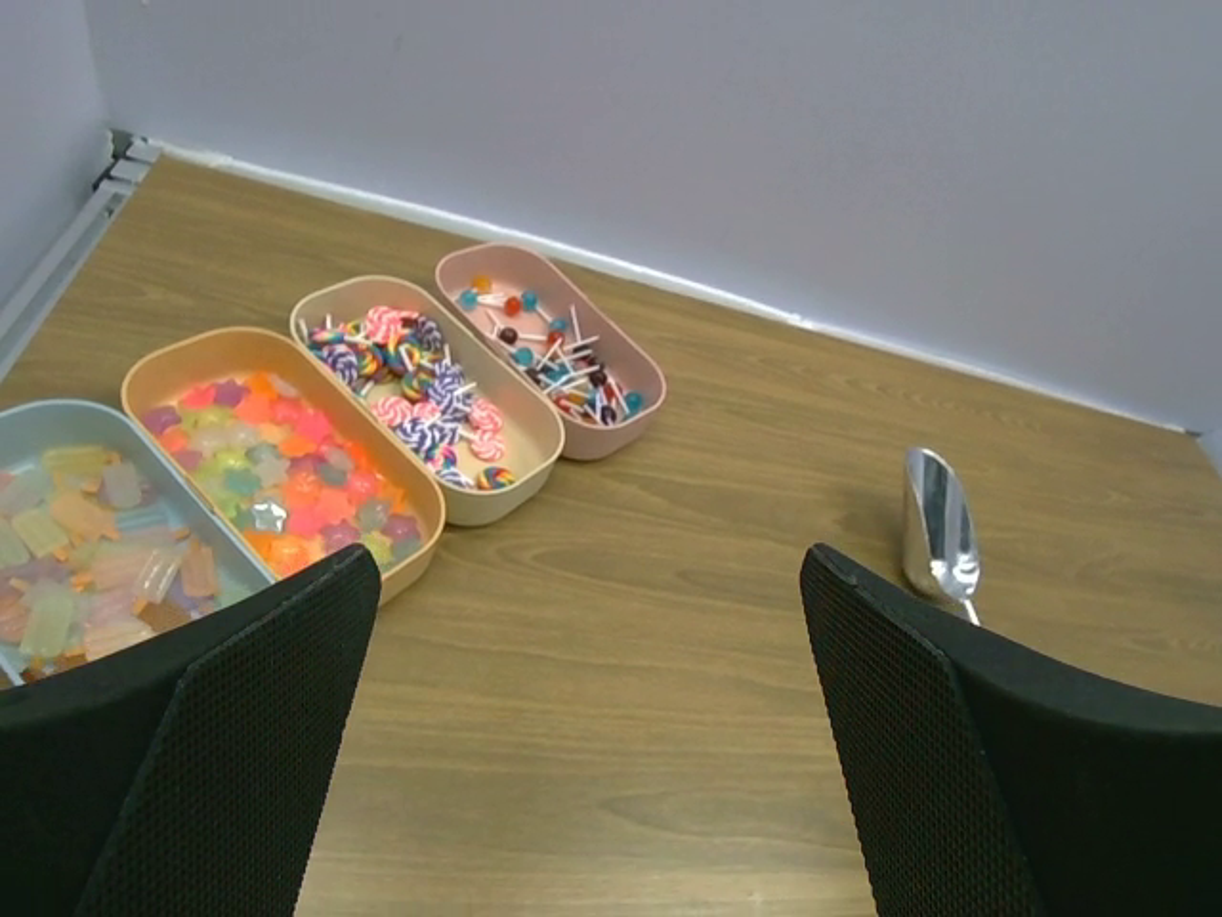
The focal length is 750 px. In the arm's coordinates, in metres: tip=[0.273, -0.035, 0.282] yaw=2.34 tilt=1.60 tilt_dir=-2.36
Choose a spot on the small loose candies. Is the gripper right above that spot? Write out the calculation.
Small loose candies: at (289, 480)
Where the gripper would land: (408, 878)
Error right in the image ≈ -0.106 m
Error up in the image ≈ 0.196 m
Image right, in the arm's axes = (cos(yaw), sin(yaw)) = (cos(2.34), sin(2.34)) = (-0.696, 0.718)
Image up, in the arm's axes = (-sin(yaw), cos(yaw)) = (-0.718, -0.696)
Move = error right × image right + error up × image up = -0.106 × (-0.696, 0.718) + 0.196 × (-0.718, -0.696) = (-0.067, -0.213) m
New position = tip + move = (0.273, -0.035) + (-0.067, -0.213) = (0.206, -0.248) m
Length of the move = √((-0.067)² + (-0.213)²) = 0.223 m
Lined up (within 0.02 m)? 0.223 ≥ 0.02, so no
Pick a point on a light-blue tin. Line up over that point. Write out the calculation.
Light-blue tin: at (77, 405)
Where the gripper would land: (408, 878)
Error right in the image ≈ -0.211 m
Error up in the image ≈ 0.193 m
Image right, in the arm's axes = (cos(yaw), sin(yaw)) = (cos(2.34), sin(2.34)) = (-0.696, 0.718)
Image up, in the arm's axes = (-sin(yaw), cos(yaw)) = (-0.718, -0.696)
Move = error right × image right + error up × image up = -0.211 × (-0.696, 0.718) + 0.193 × (-0.718, -0.696) = (0.008, -0.286) m
New position = tip + move = (0.273, -0.035) + (0.008, -0.286) = (0.281, -0.321) m
Length of the move = √(0.008² + (-0.286)²) = 0.286 m
Lined up before moving (within 0.02 m)? 0.286 ≥ 0.02, so no
